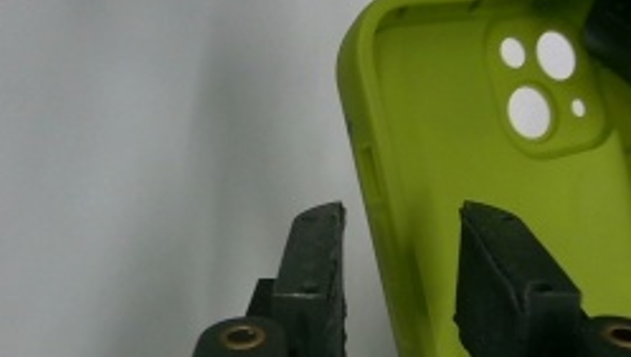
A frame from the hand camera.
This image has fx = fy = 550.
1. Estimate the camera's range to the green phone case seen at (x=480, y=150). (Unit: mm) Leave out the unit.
125
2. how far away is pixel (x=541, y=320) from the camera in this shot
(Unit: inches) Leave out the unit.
2.7
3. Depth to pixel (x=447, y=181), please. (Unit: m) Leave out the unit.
0.121
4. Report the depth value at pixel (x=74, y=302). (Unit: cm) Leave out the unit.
15.6
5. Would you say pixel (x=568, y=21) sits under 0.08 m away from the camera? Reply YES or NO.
NO
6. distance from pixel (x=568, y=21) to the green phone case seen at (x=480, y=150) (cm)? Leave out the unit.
4.4
